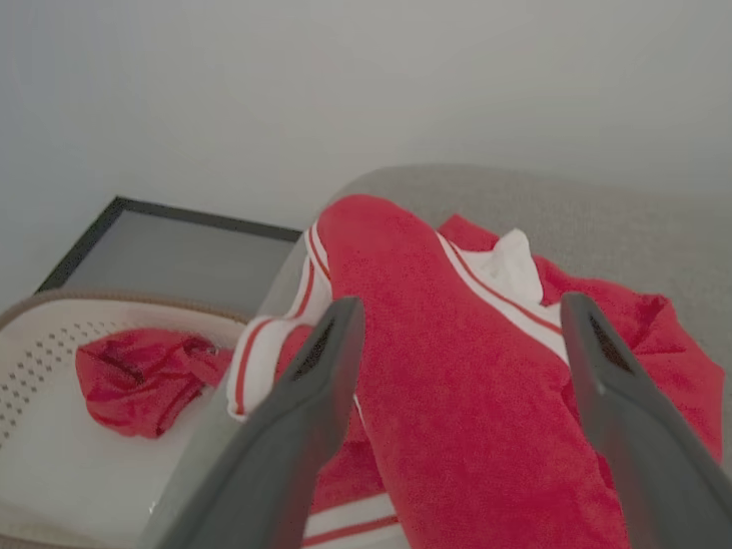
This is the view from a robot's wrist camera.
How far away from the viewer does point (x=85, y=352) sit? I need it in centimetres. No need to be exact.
I'd say 57 cm.
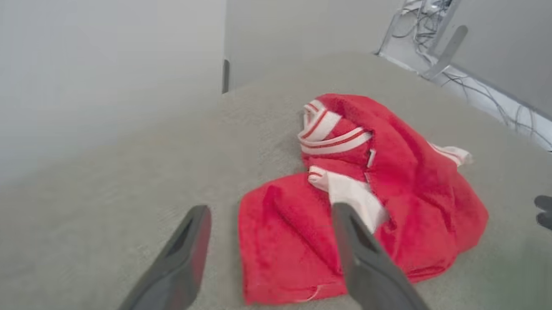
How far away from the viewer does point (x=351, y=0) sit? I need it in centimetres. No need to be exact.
I'd say 105 cm.
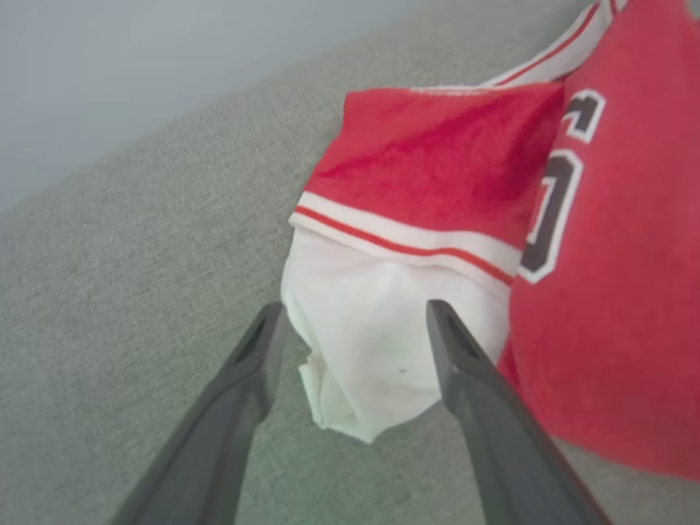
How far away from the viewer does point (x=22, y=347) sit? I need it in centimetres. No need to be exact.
I'd say 16 cm.
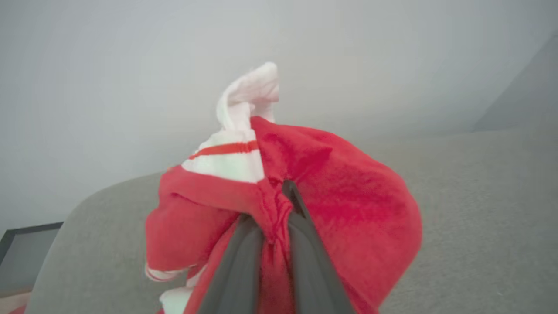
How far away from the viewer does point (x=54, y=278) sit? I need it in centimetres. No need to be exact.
I'd say 21 cm.
